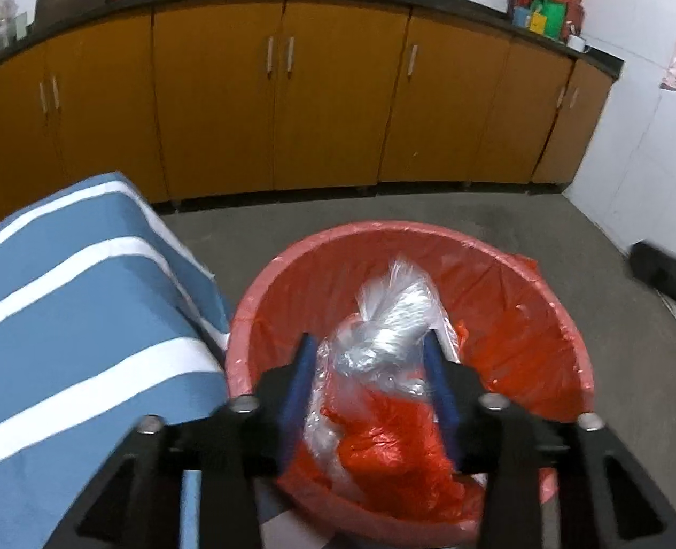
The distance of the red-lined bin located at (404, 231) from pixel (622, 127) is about sixty-three inches.
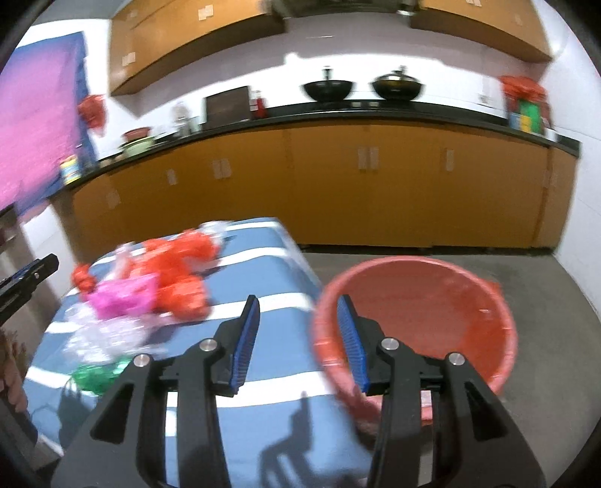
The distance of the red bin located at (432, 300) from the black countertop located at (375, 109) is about thirty-six inches.
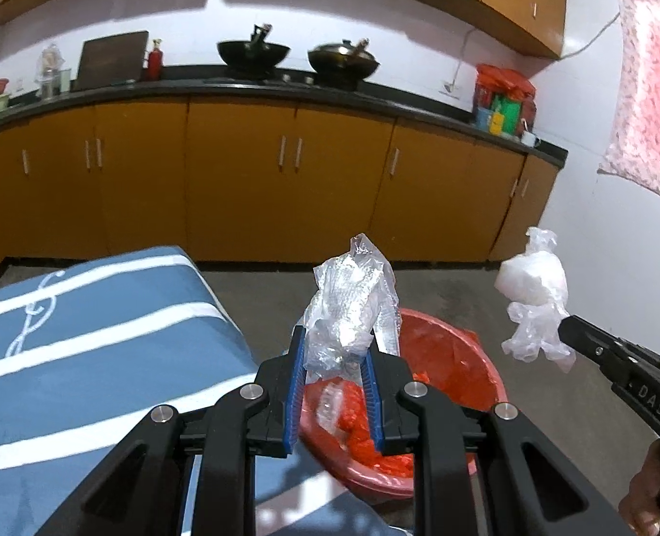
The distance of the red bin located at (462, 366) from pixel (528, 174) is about fifty-four inches.
